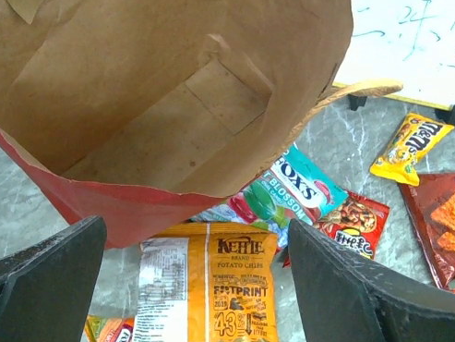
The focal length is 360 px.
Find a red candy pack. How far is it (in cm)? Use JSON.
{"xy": [354, 225], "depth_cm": 45.8}
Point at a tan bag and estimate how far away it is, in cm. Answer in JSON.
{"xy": [156, 79], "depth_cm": 47.7}
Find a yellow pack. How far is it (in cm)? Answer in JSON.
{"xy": [418, 134], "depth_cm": 51.3}
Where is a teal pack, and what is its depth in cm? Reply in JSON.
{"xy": [293, 189], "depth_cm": 46.2}
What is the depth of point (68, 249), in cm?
10.9
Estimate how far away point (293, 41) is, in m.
0.386
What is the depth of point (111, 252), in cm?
13.2
